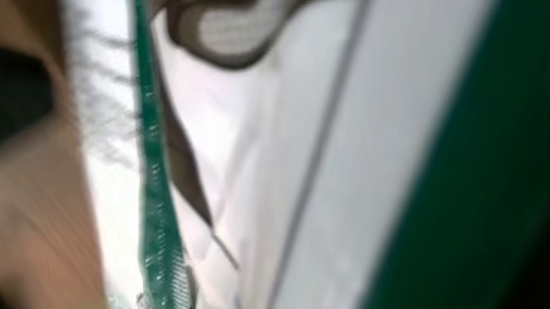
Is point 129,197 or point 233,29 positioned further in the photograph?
point 129,197

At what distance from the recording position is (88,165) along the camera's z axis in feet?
0.53

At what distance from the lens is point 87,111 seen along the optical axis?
5.93 inches

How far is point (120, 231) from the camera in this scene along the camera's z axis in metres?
0.16

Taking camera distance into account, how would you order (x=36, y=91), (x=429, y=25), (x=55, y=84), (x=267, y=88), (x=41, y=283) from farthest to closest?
(x=41, y=283)
(x=55, y=84)
(x=36, y=91)
(x=267, y=88)
(x=429, y=25)

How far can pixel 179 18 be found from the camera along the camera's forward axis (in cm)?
10.4

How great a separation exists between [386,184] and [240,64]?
3.8 centimetres

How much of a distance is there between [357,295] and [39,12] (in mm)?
140

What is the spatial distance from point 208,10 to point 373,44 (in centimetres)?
3.9

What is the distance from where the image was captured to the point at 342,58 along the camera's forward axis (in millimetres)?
78

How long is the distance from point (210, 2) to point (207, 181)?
4.1 cm

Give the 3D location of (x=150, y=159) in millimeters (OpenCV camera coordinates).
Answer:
(-35, 1, 130)

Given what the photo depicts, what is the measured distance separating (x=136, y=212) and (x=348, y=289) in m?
0.08

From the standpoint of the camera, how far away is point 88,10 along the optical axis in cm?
13.1

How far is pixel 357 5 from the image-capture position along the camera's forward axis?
74mm

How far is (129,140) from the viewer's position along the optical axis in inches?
5.36

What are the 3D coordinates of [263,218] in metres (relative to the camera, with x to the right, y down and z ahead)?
(-0.003, 0.014, 0.100)

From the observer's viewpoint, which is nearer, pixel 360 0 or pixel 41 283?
pixel 360 0

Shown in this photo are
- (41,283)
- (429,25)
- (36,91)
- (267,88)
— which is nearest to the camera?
(429,25)

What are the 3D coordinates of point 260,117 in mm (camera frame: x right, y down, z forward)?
(-3, -7, 94)

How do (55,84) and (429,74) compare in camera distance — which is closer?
(429,74)

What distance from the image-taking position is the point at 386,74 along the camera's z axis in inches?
2.93

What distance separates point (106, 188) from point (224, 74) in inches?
3.17
